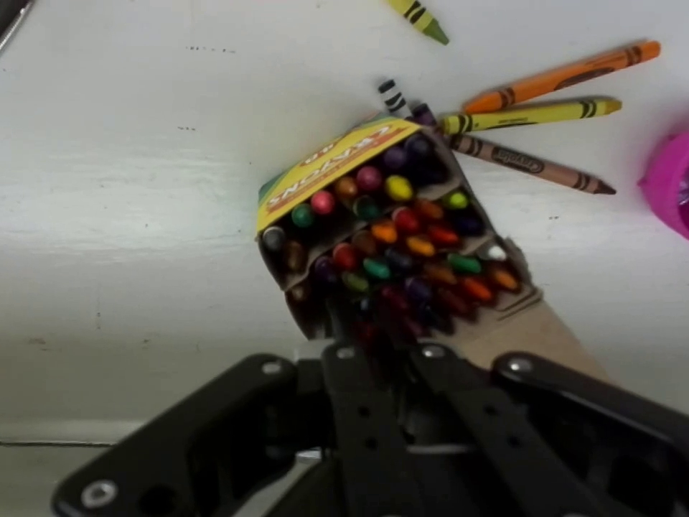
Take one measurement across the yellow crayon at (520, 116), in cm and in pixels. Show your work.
True size ≈ 8.8 cm
Edge pixels: (442, 126), (621, 105)
Size in the image = √((621 − 442)² + (126 − 105)²) = 180 px
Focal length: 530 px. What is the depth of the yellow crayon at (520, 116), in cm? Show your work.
Distance from the camera = focal length × true size / size in the image = 530 × 8.8 / 180 = 25.9 cm
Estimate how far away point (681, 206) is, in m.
0.27
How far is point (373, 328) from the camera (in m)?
0.16
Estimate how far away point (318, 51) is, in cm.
25.6
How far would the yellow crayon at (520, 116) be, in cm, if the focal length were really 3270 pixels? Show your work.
Distance from the camera = focal length × true size / size in the image = 3270 × 8.8 / 180 = 159.9 cm
